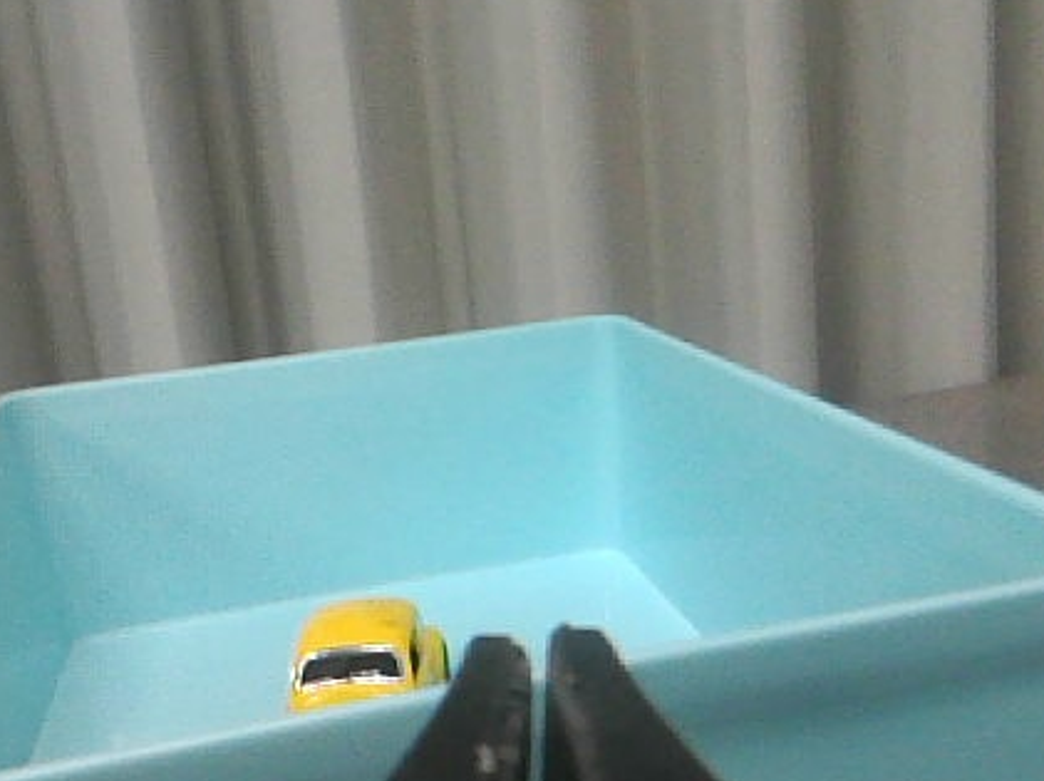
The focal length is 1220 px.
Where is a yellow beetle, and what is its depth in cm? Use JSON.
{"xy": [368, 648], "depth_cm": 33.9}
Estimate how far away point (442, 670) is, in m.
0.360
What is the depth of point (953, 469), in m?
0.254
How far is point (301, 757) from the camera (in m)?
0.172
